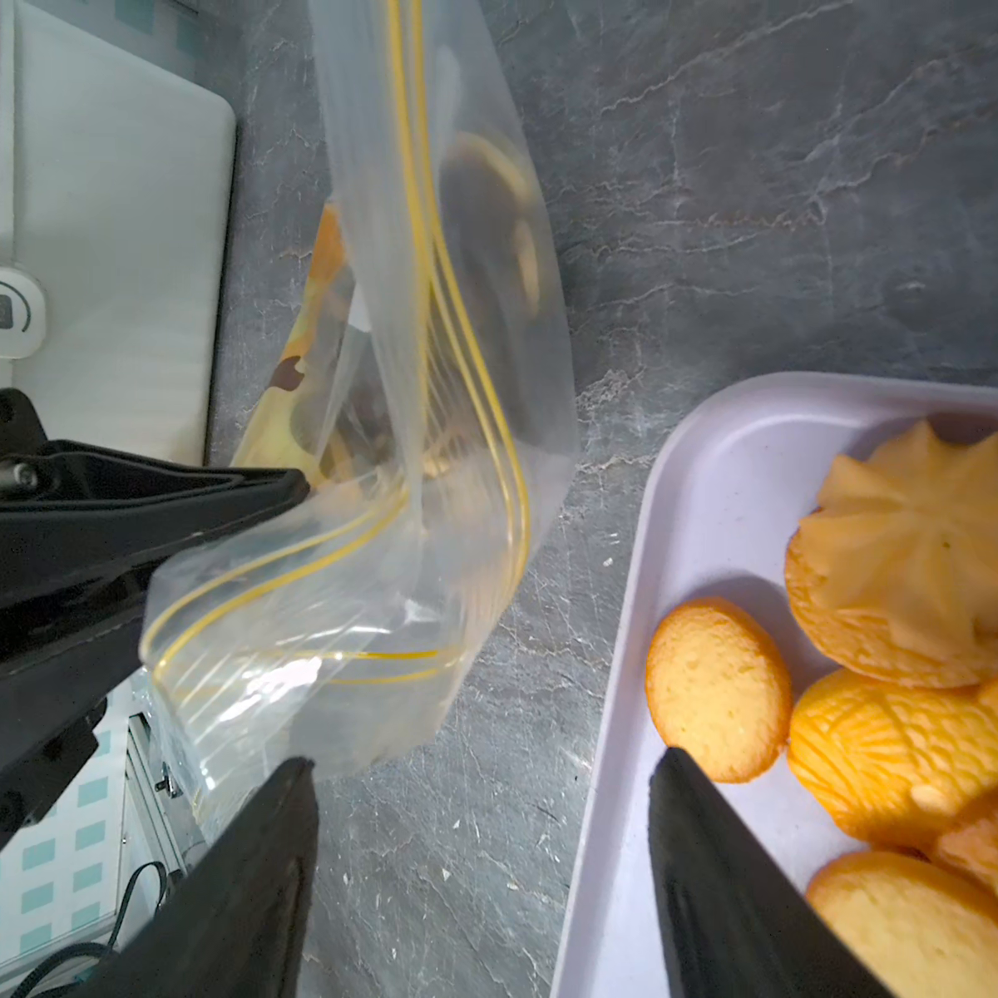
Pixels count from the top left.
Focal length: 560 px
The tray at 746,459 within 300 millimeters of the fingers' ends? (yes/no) Yes.
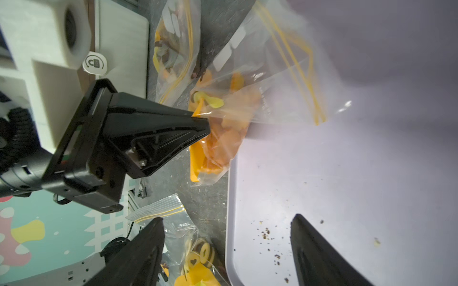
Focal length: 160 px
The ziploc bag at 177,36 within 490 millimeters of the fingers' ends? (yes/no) Yes.
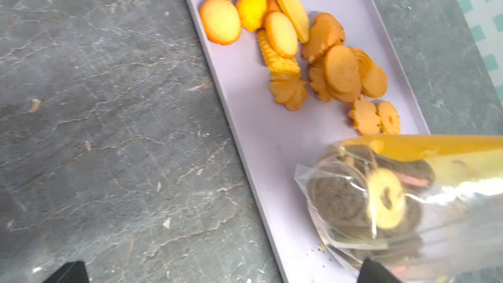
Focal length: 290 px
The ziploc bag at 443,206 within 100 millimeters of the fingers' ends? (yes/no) No.
